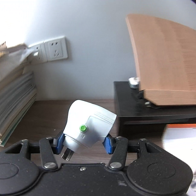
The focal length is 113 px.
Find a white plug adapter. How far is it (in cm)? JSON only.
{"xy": [89, 126], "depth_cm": 11.4}
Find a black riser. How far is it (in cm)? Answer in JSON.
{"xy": [128, 108], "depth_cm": 23.4}
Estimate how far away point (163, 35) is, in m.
0.225
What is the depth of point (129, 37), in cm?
32.1
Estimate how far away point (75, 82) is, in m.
0.461
